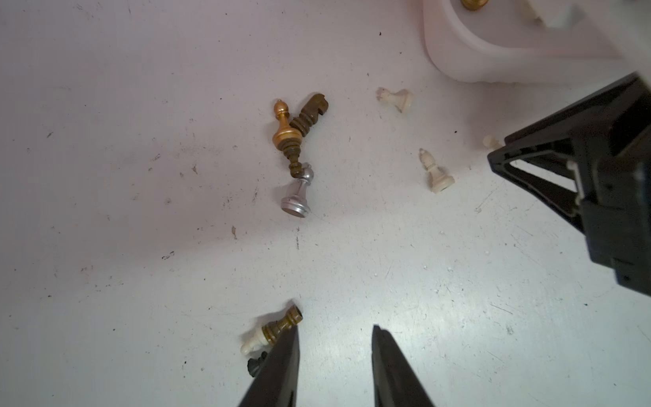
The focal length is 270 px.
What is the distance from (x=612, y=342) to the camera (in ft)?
0.745

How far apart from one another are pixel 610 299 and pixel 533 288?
69mm

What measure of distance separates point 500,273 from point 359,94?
194 mm

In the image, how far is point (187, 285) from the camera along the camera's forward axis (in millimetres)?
234

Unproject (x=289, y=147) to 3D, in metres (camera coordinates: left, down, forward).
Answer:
(0.029, -0.043, 0.218)

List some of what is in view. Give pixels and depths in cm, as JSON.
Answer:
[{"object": "gold pawn", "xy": [286, 130], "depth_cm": 21.5}, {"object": "dark knight", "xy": [311, 116], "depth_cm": 22.5}, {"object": "silver pawn", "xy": [296, 197], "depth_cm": 21.7}]

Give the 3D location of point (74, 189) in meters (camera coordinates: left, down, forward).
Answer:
(0.221, -0.012, 0.239)

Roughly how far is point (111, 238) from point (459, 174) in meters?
0.311

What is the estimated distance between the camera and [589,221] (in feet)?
0.396

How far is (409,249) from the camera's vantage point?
0.232 metres

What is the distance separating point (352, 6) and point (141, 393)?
1.206 feet

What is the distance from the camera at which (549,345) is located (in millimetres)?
228

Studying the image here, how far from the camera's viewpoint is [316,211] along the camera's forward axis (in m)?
0.235

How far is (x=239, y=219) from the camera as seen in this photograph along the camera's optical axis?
235 mm

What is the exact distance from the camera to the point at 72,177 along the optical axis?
239mm
